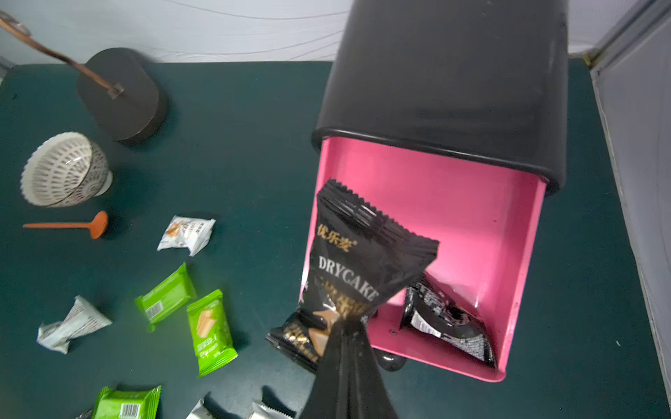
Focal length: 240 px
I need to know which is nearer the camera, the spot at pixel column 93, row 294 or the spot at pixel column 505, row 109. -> The spot at pixel column 505, row 109.
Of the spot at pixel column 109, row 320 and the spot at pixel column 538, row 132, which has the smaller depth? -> The spot at pixel column 538, row 132.
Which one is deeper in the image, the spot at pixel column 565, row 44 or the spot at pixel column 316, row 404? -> The spot at pixel column 565, row 44.
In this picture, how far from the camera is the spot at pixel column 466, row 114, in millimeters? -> Approximately 179 mm.
